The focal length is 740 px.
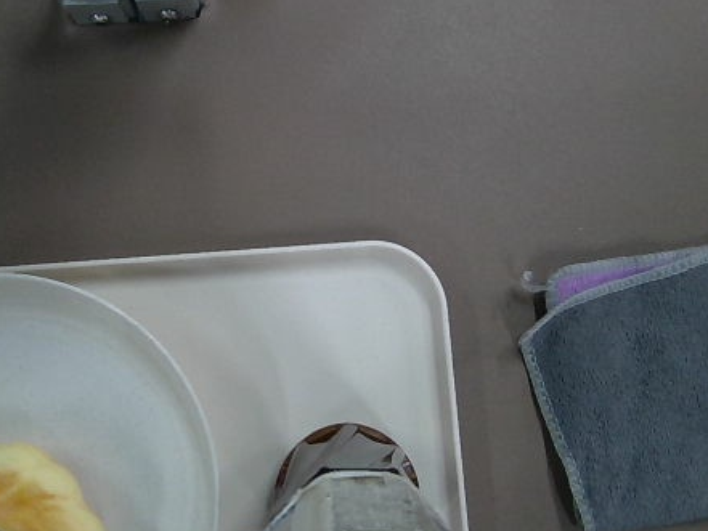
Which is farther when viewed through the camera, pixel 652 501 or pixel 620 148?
pixel 620 148

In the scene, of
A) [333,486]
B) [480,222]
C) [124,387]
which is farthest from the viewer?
[480,222]

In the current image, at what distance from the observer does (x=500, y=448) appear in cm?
35.8

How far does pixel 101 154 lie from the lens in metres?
0.361

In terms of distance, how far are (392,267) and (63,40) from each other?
0.199 metres

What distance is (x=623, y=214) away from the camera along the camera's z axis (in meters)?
0.375

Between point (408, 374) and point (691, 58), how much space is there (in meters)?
0.216

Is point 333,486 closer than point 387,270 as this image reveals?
Yes

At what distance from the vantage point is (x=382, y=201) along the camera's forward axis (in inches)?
14.49

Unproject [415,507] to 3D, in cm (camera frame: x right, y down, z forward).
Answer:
(1.8, 7.1, 21.7)

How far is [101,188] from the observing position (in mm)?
359

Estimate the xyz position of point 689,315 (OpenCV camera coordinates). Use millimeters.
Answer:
(160, 24, 362)

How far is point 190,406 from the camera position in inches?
12.97

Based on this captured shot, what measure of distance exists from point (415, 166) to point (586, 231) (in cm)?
9.1

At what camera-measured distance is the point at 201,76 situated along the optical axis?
0.369 metres

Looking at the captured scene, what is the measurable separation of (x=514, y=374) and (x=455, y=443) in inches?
1.81

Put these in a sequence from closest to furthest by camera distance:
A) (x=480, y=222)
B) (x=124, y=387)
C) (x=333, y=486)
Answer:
1. (x=333, y=486)
2. (x=124, y=387)
3. (x=480, y=222)

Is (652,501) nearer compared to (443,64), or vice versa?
(652,501)

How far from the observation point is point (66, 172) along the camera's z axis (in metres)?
0.359

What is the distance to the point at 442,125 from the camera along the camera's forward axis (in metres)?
0.375

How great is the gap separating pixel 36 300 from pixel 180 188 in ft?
0.282

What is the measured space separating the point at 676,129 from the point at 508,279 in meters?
0.116

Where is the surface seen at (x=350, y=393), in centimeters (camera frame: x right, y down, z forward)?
(-0.2, 6.1, 35.4)
